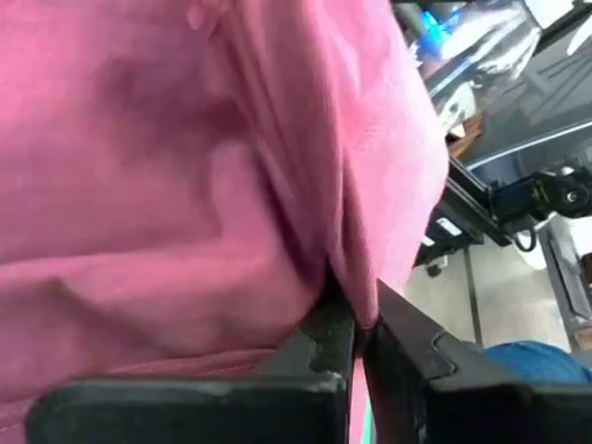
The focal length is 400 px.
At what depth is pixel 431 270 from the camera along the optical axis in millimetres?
1995

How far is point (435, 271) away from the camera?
2003mm

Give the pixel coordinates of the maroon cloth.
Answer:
(344,267)

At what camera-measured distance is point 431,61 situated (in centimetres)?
36.2

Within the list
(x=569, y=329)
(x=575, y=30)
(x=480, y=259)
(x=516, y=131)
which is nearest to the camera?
(x=575, y=30)

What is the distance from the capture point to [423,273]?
196.7 cm

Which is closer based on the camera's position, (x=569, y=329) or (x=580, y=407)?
(x=580, y=407)

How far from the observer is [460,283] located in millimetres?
2187

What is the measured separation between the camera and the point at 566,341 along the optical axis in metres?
1.931

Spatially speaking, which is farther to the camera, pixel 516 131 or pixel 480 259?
pixel 480 259

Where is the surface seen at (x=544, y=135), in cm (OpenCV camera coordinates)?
(55.7, -19.5, 87.3)

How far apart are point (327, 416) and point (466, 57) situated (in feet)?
1.218

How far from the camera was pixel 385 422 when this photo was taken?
0.077 m

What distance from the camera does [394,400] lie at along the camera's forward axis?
0.071 m

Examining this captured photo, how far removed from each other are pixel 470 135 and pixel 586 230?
206.9cm

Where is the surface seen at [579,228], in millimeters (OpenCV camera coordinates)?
(1827, 44, 2499)

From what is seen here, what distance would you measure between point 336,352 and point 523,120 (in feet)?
3.491

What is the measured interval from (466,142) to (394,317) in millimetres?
1026
